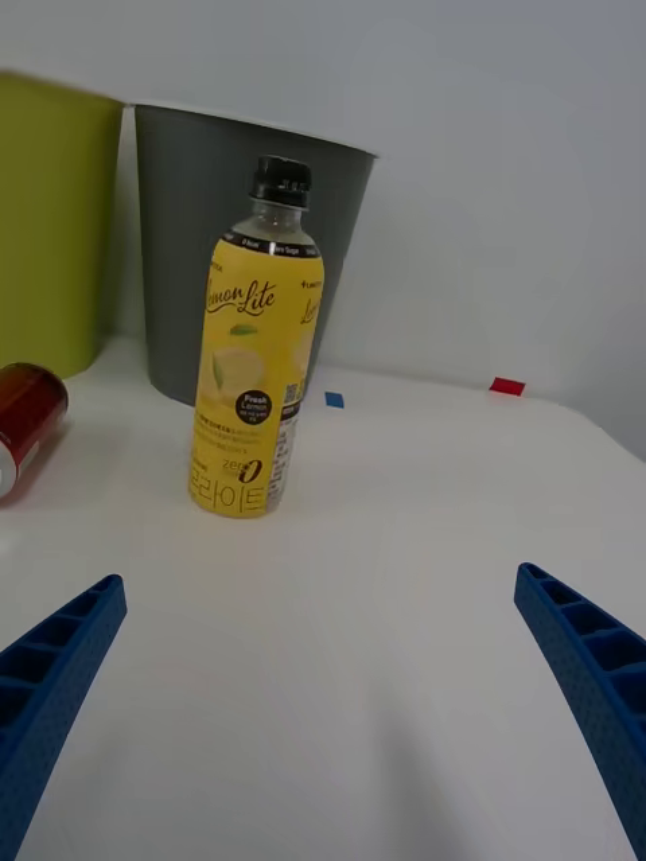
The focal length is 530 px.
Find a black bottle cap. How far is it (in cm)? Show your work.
Position in the image: (272, 178)
Edge pixels: (255, 175), (310, 186)
Apparent size = sqrt((310 - 255)^2 + (186 - 175)^2) = 56 px
Real size: about 2.9 cm
Depth = focal length * real size / apparent size = 530 * 2.9 / 56 = 27.4 cm
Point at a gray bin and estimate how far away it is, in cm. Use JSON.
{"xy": [189, 180], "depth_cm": 37.4}
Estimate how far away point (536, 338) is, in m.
0.65
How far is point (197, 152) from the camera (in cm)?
36.2
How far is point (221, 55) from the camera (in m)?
0.48
